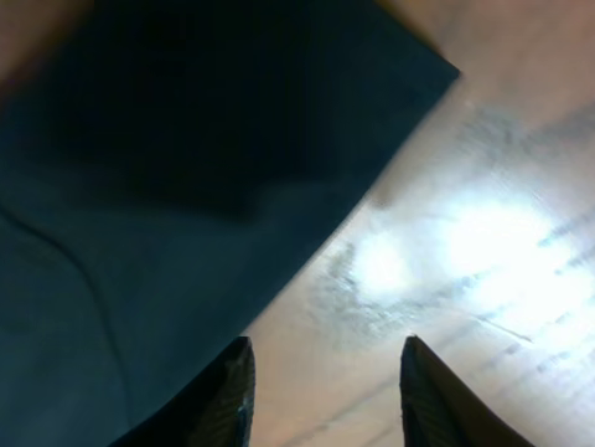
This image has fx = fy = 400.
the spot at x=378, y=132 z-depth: 113 mm
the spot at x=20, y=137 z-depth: 124 mm
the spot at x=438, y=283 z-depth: 133 mm
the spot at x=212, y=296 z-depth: 143 mm
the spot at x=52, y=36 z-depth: 110 mm
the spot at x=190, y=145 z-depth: 120 mm
